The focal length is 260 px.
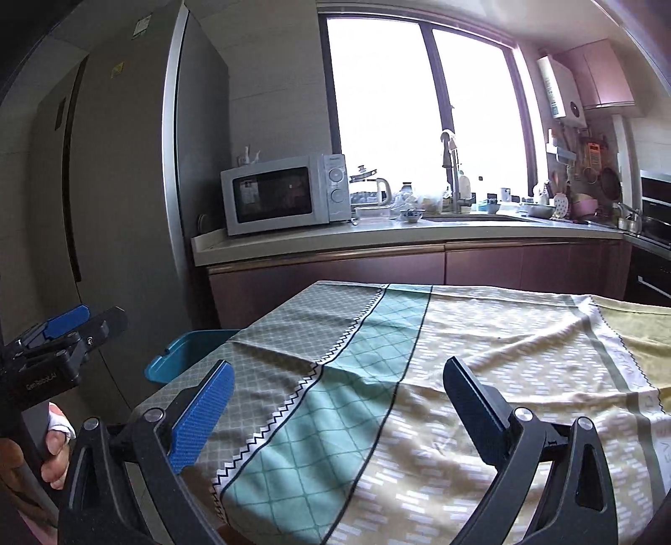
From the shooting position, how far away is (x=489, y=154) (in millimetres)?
1274

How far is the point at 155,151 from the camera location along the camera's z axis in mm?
483

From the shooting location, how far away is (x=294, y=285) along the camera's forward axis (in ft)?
2.383

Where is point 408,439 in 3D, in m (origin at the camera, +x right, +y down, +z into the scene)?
(0.056, 0.118, 0.173)

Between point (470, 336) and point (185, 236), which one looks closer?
point (470, 336)

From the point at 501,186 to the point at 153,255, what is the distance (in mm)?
1680

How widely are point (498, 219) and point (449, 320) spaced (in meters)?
1.109

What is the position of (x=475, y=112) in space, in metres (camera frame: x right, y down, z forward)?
(0.885, -1.139, 1.174)

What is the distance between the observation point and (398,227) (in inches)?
28.01

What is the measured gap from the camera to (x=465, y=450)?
152 millimetres

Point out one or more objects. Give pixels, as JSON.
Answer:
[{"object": "tablecloth", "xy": [461, 361]}]

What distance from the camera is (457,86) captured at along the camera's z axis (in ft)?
3.631

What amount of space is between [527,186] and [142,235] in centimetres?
214.6

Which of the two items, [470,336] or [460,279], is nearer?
[470,336]

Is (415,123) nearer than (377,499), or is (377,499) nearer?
(377,499)

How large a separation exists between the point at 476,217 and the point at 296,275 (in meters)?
0.987

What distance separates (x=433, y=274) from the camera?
2.439ft

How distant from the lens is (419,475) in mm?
140
